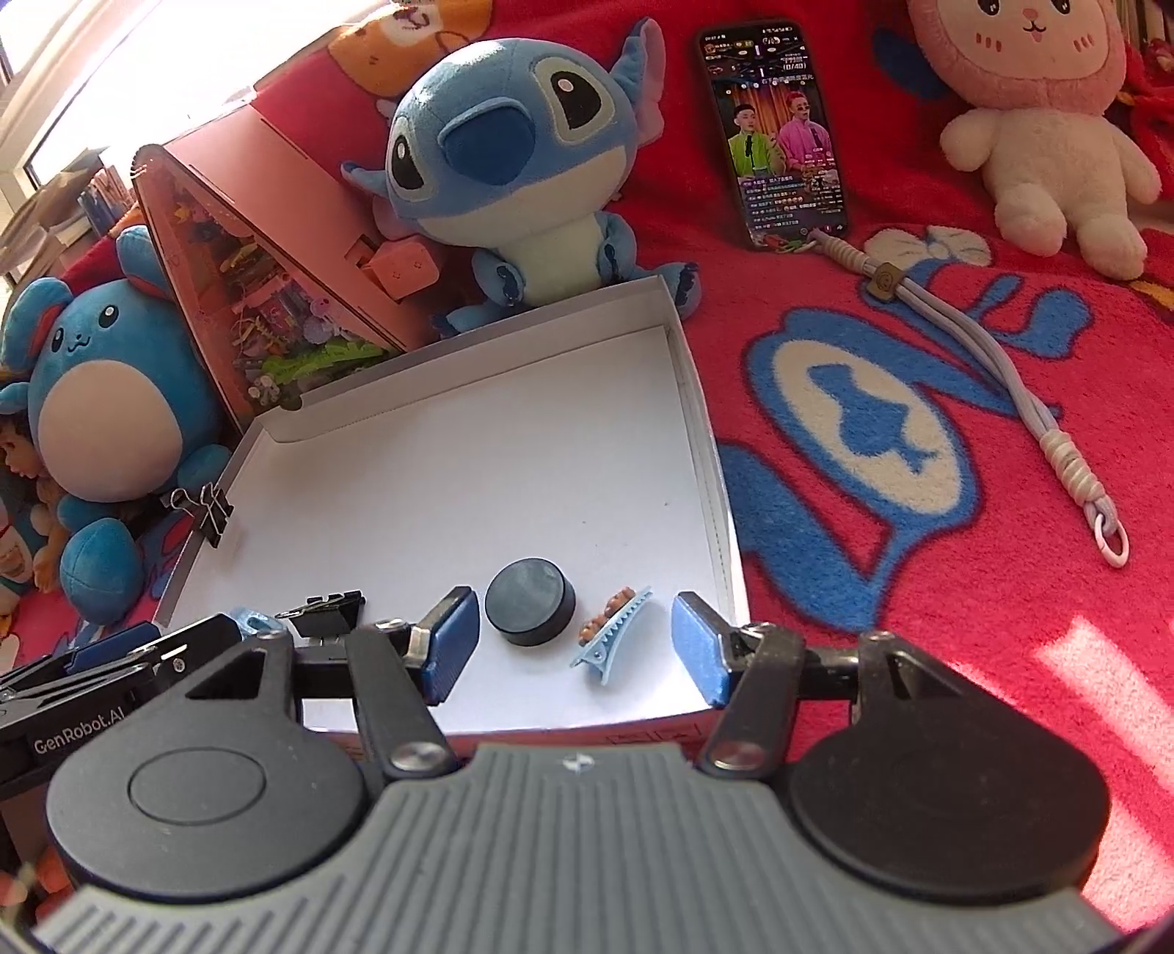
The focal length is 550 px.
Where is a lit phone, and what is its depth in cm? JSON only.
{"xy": [789, 132], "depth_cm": 29.5}
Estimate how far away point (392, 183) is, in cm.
26.7
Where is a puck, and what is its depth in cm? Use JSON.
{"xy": [529, 602], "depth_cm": 19.6}
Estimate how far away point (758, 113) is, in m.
0.293
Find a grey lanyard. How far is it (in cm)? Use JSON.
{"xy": [1012, 381], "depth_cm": 18.0}
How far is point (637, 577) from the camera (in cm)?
20.0
